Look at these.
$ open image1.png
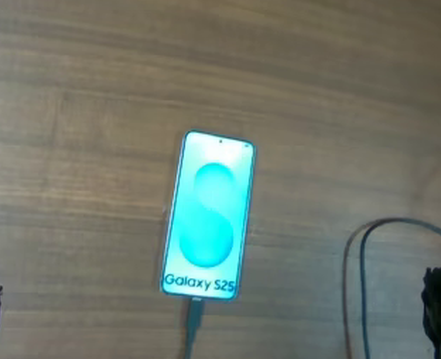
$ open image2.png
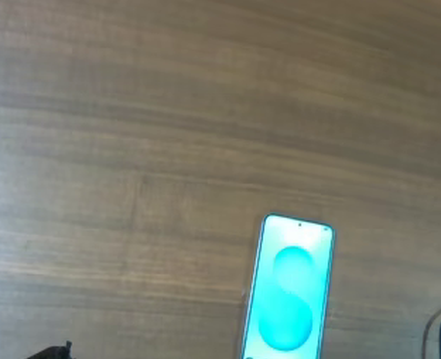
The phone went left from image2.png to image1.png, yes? Yes.
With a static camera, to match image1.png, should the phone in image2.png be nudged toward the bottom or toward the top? Toward the top.
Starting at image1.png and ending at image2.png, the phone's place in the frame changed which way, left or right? Right.
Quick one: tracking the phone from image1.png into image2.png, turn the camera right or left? Right.
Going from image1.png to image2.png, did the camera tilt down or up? Up.
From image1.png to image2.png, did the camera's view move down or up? Up.
